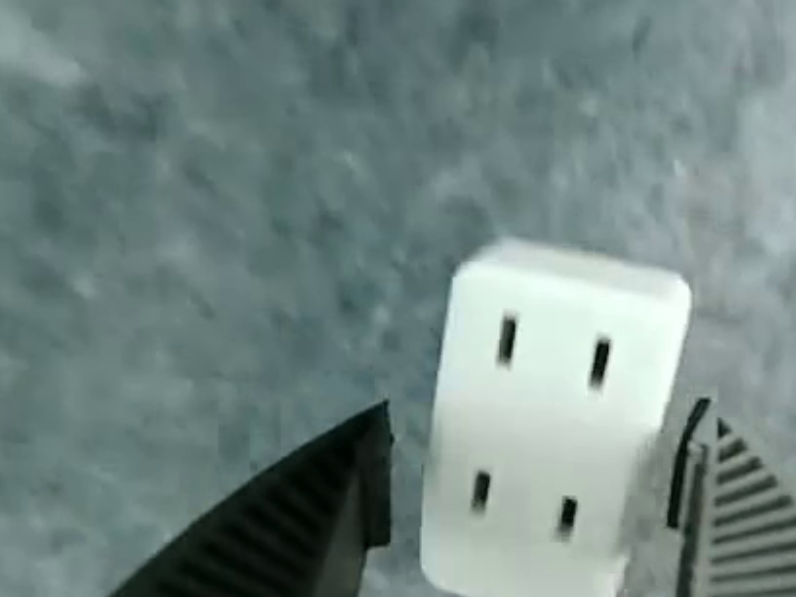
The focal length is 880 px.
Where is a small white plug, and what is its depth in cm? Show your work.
Pixel: (564, 338)
Endpoints: (432, 423), (642, 465)
Span in pixels = √((642 − 432)² + (465 − 423)²) = 214 px
Physical span ≈ 2.8 cm
Depth = focal length × physical span ÷ span in pixels = 880 × 2.8 ÷ 214 = 11.5 cm
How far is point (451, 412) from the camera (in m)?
0.118
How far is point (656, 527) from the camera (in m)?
0.143
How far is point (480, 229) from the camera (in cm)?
12.7
